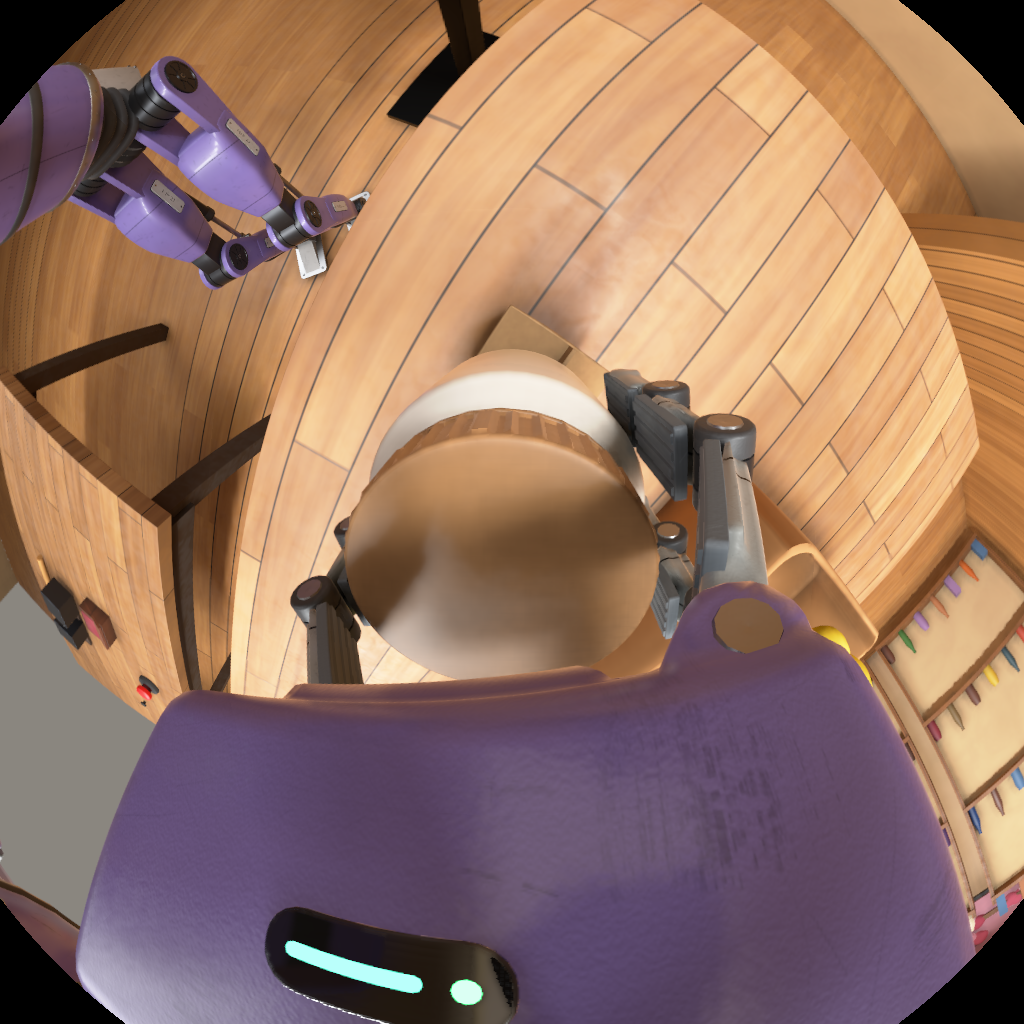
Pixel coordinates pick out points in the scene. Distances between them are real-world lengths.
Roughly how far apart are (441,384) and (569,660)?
0.277ft

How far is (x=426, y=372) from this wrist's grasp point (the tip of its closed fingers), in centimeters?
26.5

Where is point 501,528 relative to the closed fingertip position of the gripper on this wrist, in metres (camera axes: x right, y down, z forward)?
(-0.001, 0.009, -0.066)

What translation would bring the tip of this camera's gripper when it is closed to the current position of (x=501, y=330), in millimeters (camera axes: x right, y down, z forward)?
(-5, -104, 69)

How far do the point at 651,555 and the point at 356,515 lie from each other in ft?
0.217

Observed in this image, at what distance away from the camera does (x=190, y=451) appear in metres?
1.278

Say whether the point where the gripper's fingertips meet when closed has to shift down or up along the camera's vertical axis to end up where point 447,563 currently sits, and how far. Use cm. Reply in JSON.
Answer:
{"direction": "down", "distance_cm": 1.8}

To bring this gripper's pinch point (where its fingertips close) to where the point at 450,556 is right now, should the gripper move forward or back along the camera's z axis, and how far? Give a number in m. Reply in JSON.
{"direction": "back", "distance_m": 0.063}

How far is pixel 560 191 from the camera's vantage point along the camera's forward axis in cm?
26.7

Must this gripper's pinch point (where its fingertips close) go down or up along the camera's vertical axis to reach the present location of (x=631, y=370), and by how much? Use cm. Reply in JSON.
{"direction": "up", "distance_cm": 4.5}

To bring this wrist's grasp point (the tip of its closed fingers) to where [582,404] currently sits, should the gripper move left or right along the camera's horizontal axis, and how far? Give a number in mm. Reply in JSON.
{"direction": "right", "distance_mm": 20}

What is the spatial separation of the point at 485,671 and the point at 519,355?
11.3 cm

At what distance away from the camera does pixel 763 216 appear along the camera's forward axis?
0.258m

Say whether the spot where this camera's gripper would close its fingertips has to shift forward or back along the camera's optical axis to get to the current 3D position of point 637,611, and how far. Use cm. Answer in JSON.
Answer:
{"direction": "back", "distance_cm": 5.6}

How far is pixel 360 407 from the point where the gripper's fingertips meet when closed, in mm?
299

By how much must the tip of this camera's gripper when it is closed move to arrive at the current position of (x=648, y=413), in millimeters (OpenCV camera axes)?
(37, -20, -52)

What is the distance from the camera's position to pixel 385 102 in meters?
0.665

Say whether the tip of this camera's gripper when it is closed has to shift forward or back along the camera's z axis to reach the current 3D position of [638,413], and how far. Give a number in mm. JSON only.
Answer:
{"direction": "back", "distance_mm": 44}

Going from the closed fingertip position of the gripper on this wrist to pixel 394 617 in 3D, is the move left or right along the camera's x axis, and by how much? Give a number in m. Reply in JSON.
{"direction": "left", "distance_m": 0.029}

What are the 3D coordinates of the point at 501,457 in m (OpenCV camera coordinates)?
(-0.002, -0.010, 0.073)
